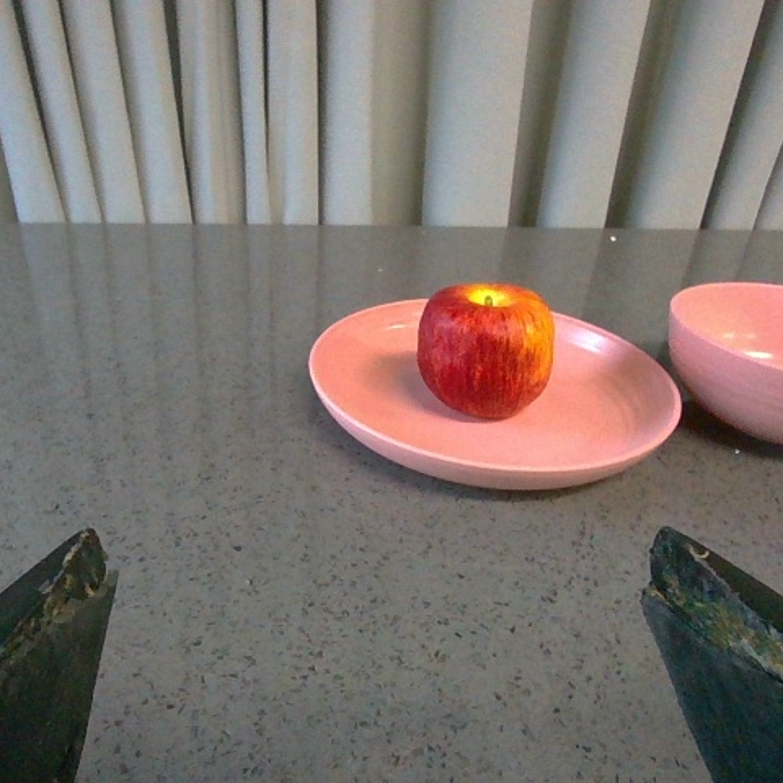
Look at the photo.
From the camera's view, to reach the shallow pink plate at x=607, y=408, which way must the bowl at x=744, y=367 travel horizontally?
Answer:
left
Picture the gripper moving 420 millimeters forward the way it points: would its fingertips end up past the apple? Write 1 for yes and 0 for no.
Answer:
1
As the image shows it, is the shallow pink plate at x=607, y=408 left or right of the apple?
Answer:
right
